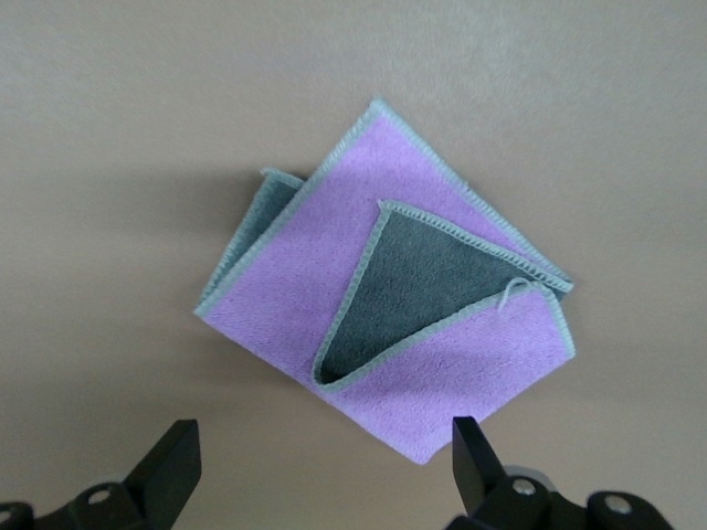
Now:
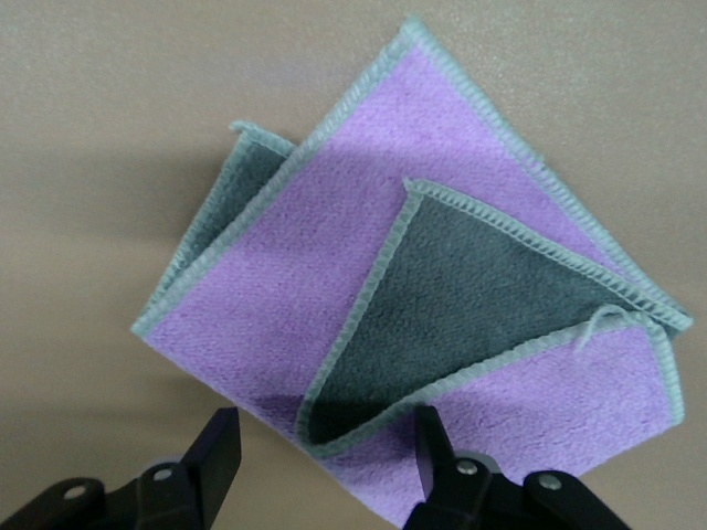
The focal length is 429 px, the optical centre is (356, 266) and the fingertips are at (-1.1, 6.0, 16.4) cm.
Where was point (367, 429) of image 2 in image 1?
[361, 371]
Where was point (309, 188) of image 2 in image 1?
[314, 209]
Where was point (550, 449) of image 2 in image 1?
[488, 380]
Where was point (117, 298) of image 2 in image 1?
[181, 291]
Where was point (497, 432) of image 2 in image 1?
[452, 371]
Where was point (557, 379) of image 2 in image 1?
[488, 330]
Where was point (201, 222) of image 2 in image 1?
[240, 235]
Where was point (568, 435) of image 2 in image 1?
[499, 368]
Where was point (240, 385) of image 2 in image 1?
[271, 348]
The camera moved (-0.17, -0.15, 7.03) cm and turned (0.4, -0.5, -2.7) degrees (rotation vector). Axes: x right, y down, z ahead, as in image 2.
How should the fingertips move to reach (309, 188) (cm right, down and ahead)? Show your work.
In image 1: (314, 209)
Lens distortion: small
Corrected for the turn = (314, 209) rotated by (-0.4, 0.5, 2.7) degrees = (320, 210)
Parallax in y = 210 - 188 = 22 px
Pixels from centre = 210 - 266 = -56 px
Depth = (focal length * move down - pixels from centre * move ahead) / parallax = (429 * (-0.15) - (-56) * 7.03) / 22 = (-64.35 - (-393.68)) / 22 = 329.33 / 22 = 15.0 cm
Right of the camera = (x - centre x) * depth / focal length = (309 - 356) * 15.0 / 429 = -1.6 cm
Down from the camera = (y - centre y) * depth / focal length = (188 - 266) * 15.0 / 429 = -2.7 cm
From the fingertips = (right, down, depth) - fingertips = (-1.6, -2.7, 15.0) - (-1.1, 6.0, 16.4) = (-0.5, -8.7, -1.4) cm
Would closing now pinch that exact spot? no
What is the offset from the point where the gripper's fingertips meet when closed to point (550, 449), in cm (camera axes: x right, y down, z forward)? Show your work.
In image 1: (488, 380)
Lens distortion: small
Corrected for the turn = (488, 380) rotated by (-0.4, 0.5, 2.7) degrees = (487, 390)
Parallax in x = 487 - 550 = -63 px
Pixels from centre = 487 - 356 = 131 px
Depth = (focal length * move right - pixels from centre * move ahead) / parallax = (429 * (-0.17) - 131 * 7.03) / (-63) = (-72.93 - 920.93) / (-63) = -993.86 / (-63) = 15.8 cm
Right of the camera ~ 7.3 cm
Down from the camera ~ 6.8 cm
From the fingertips = (right, down, depth) - fingertips = (7.3, 6.8, 15.8) - (-1.1, 6.0, 16.4) = (8.4, 0.8, -0.6) cm
Would closing now pinch that exact spot? no
